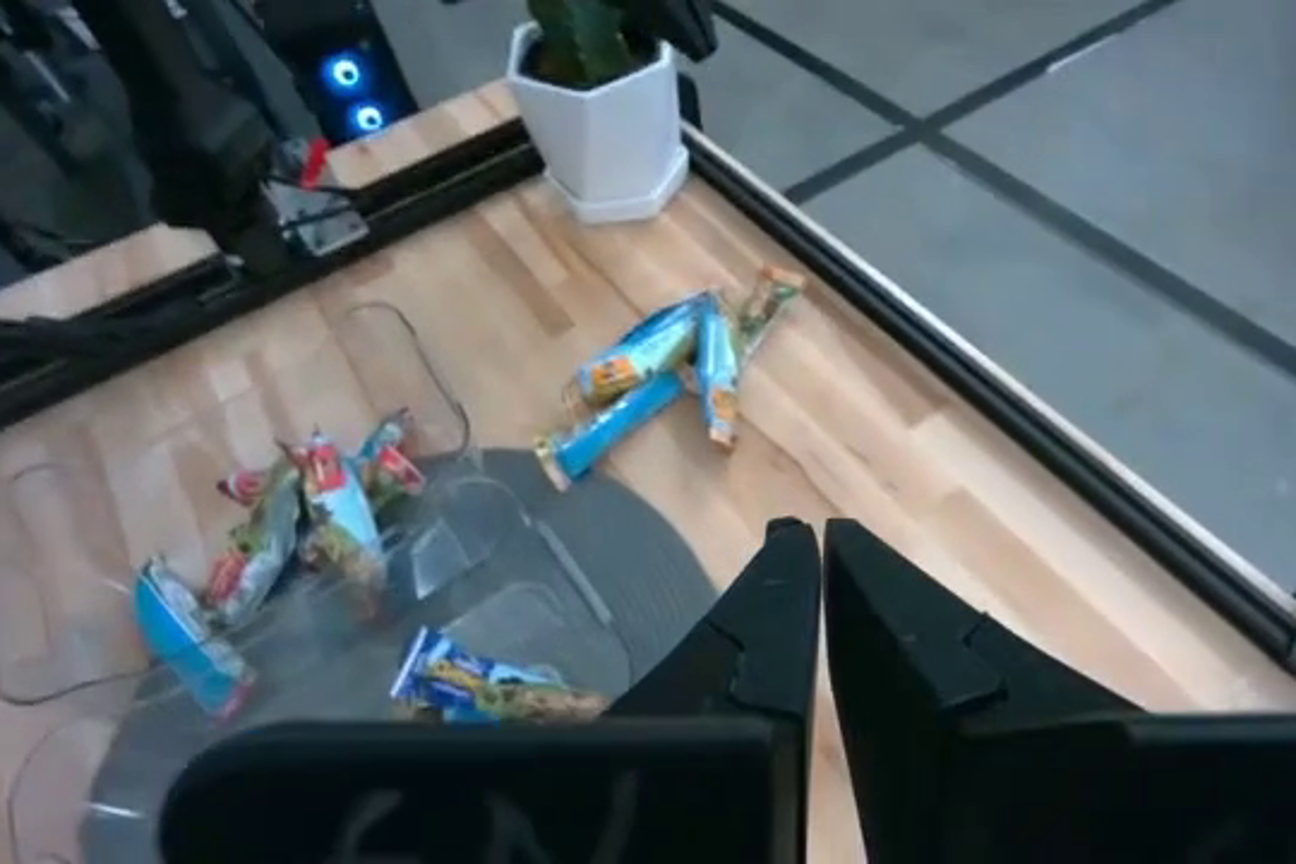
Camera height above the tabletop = 460 millimeters
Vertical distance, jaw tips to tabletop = 360 millimeters
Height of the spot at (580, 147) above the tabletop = 82 millimeters
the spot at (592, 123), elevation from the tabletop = 106 millimeters
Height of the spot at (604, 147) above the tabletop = 81 millimeters
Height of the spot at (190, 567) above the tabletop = 0 millimeters
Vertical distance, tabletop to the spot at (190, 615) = 20 millimeters
